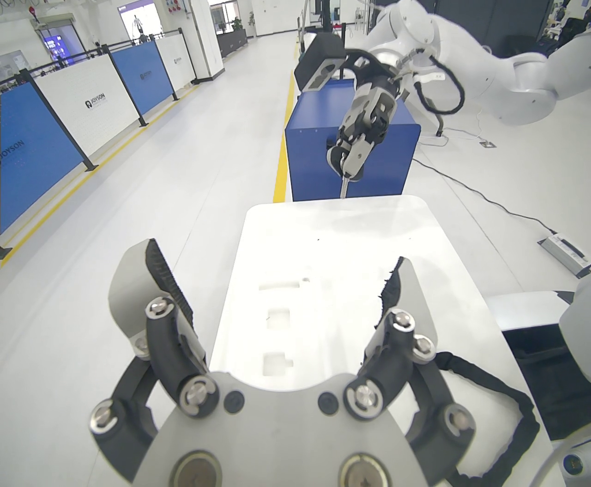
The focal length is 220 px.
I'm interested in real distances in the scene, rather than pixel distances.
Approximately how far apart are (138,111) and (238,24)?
4348 mm

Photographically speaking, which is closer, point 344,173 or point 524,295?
point 344,173

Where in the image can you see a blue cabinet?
(384, 163)

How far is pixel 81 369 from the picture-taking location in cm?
104.4

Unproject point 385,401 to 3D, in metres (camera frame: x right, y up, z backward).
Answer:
(0.030, -0.045, -0.062)

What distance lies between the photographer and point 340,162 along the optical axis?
11.86 inches

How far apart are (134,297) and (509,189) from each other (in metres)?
2.396

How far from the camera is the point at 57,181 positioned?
7.730 feet

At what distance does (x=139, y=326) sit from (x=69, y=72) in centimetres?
399.8

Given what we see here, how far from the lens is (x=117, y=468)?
0.053 meters

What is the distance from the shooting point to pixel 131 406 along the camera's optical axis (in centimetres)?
6.9

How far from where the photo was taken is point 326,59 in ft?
0.774

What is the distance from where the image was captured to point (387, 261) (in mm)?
575

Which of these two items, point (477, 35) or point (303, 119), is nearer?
point (303, 119)

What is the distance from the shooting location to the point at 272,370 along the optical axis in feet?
1.333

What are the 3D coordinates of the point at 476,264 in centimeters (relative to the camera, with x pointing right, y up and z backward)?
(110.6, -9.9, -121.4)

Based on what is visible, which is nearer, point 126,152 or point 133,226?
point 133,226

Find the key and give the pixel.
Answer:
(343,186)

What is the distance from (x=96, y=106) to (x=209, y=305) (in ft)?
11.247
